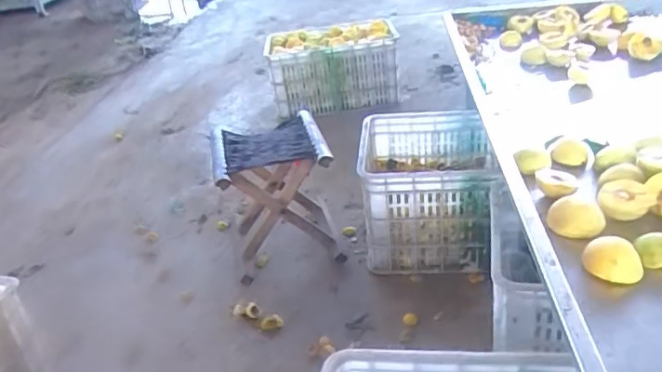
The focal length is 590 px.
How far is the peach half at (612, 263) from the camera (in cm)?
74.9
